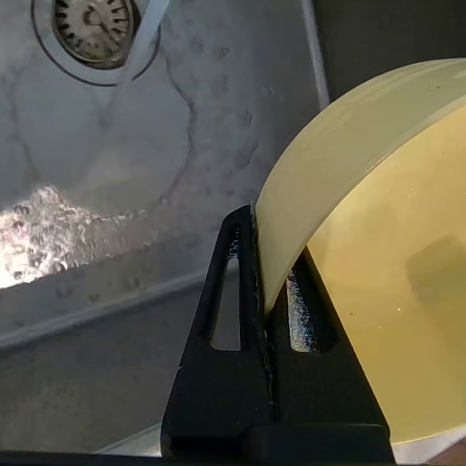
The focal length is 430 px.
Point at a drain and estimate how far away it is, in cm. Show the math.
Pixel: (96, 23)
Opposite edges: (55, 34), (134, 34)
Size in the image = 134 - 55 = 79 px
Real size ~ 7.3 cm
Depth = focal length * real size / size in the image = 430 * 7.3 / 79 = 39.7 cm
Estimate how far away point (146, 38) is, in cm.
41.9
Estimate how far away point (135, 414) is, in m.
0.274
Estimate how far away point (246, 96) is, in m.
0.455
